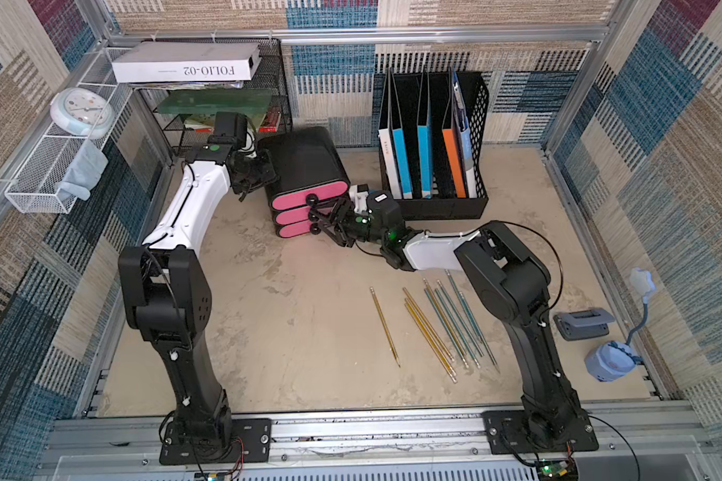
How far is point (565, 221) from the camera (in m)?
1.071
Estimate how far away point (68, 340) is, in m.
0.817
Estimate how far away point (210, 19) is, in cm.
93.5
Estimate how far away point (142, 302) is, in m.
0.507
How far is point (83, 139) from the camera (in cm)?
72.5
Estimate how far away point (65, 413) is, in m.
0.805
